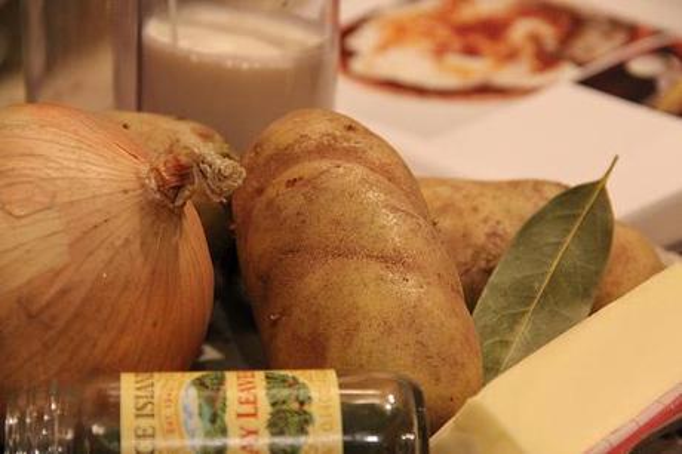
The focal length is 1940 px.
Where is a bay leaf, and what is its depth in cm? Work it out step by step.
Position in the image: (544, 275)
Endpoints: (485, 379), (613, 162)
Size in the image = sqrt((613 - 485)^2 + (379 - 162)^2) = 252 px
Physical size ≈ 7.3 cm
Distance = focal length * physical size / size in the image = 1940 * 7.3 / 252 = 56.2 cm
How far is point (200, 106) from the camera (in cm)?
65.7
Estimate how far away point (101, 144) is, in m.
0.51
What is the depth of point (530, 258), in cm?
56.6
